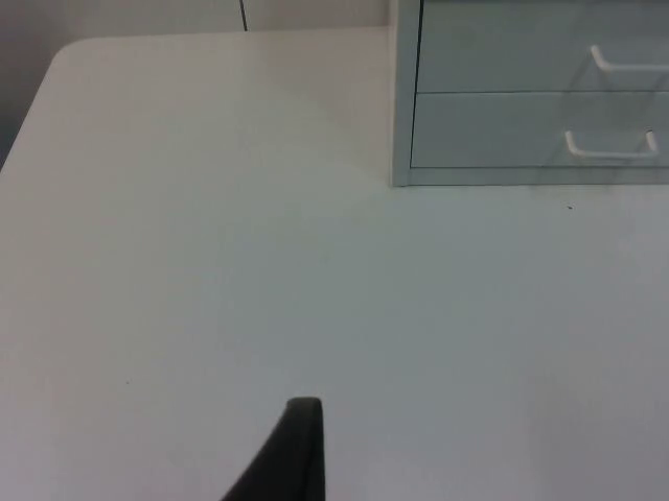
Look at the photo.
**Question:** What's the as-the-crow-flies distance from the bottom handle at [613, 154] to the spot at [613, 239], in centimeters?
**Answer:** They're about 7.1 centimeters apart.

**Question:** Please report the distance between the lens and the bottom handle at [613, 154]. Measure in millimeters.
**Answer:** Its depth is about 533 millimeters.

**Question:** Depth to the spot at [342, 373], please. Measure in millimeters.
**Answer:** That's 452 millimeters.

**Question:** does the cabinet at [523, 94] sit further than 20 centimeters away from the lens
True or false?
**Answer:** True.

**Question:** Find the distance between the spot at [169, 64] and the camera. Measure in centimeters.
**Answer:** Roughly 72.3 centimeters.

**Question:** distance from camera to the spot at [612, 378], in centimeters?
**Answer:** About 44.1 centimeters.

